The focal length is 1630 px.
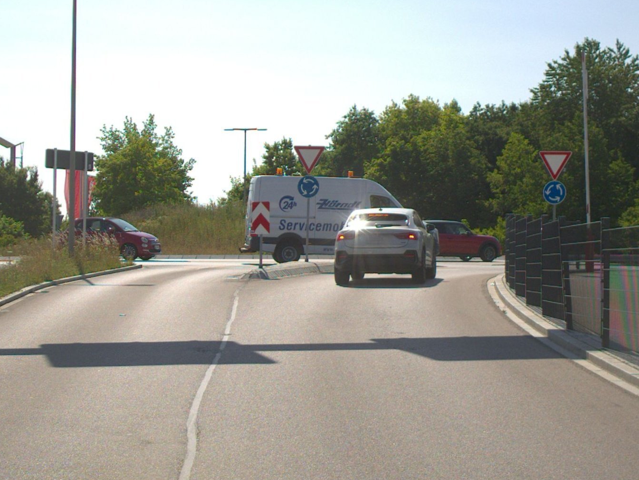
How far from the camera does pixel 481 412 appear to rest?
41.1 feet

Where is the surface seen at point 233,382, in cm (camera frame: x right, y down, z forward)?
(-79, 129, 1484)

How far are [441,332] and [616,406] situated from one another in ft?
23.7

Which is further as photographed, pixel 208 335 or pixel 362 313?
pixel 362 313

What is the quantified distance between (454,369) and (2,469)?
6.65 m

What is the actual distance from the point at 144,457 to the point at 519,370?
19.8ft

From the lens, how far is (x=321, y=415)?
12.3m

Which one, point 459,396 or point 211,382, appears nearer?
point 459,396

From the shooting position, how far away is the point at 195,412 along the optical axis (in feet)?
41.5

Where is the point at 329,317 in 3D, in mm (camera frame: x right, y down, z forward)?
(149, 1093, 23284)

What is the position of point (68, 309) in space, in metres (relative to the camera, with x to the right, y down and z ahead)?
(-3.90, 1.07, 25.20)

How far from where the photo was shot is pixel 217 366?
16.2 meters

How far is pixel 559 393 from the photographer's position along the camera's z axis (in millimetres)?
13774

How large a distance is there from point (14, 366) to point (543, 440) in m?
7.21

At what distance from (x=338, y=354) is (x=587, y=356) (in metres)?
2.63

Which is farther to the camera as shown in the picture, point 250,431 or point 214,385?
point 214,385

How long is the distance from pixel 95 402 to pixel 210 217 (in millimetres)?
55424

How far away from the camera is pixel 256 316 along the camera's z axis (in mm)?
23416

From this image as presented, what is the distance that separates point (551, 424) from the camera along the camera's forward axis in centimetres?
1184

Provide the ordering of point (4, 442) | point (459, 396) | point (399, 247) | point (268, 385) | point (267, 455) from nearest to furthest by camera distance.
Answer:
point (267, 455), point (4, 442), point (459, 396), point (268, 385), point (399, 247)

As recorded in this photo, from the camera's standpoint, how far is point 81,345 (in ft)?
62.2

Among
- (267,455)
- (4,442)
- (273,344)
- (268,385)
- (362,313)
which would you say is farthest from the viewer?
(362,313)

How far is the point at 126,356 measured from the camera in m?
17.5
